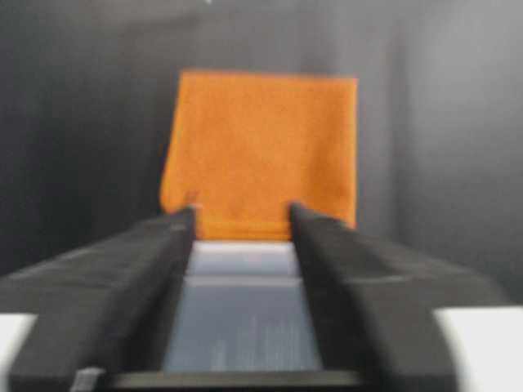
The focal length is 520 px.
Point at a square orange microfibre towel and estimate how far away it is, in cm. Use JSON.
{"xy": [262, 140], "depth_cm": 45.4}
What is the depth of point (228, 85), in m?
0.472
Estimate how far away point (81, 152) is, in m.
0.455
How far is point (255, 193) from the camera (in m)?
0.435
